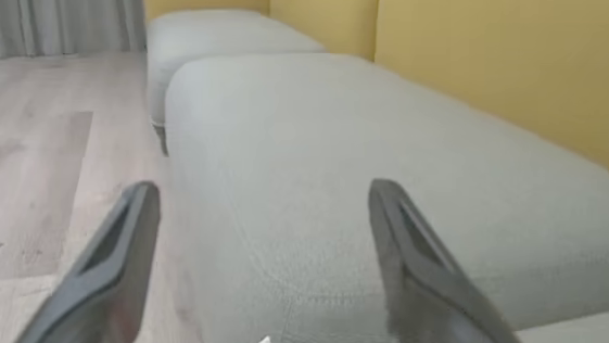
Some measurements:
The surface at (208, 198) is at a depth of 0.719 m.
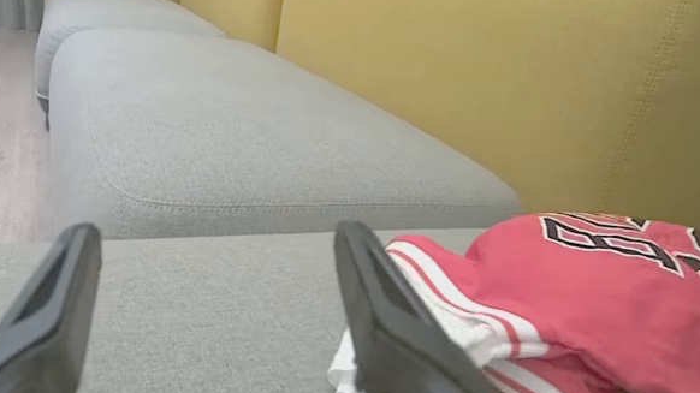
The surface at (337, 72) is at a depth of 1.345 m.
